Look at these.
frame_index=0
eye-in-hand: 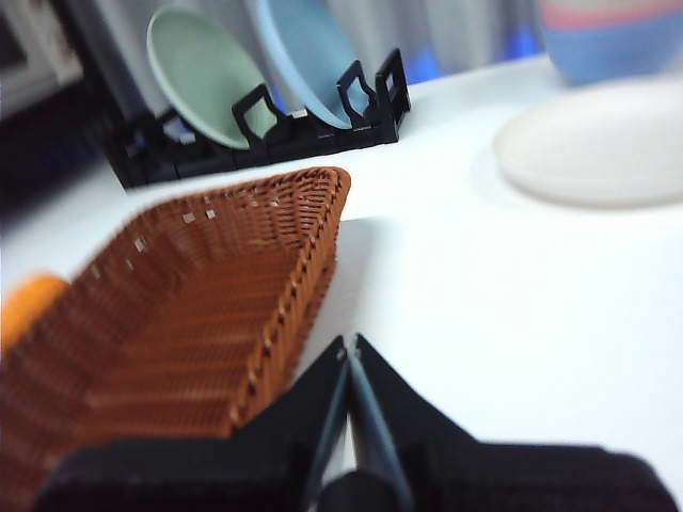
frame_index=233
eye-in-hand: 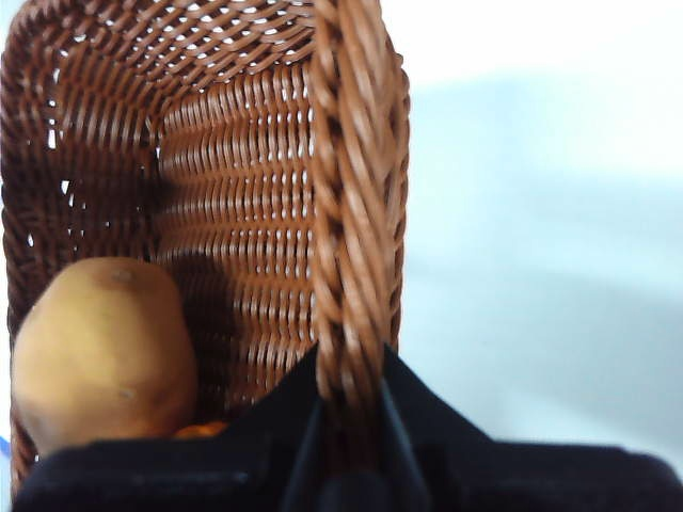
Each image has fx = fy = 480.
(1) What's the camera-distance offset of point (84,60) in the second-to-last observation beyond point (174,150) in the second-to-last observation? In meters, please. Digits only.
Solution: 0.11
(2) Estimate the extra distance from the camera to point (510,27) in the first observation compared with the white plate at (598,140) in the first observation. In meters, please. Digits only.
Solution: 0.28
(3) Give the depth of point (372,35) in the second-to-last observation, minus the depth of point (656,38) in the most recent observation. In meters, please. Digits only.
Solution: 0.46
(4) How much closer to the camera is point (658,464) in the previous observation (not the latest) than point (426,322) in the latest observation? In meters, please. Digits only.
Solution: 0.09
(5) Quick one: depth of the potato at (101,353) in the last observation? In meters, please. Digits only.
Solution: 0.17
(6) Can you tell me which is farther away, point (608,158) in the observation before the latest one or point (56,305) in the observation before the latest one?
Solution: point (608,158) in the observation before the latest one
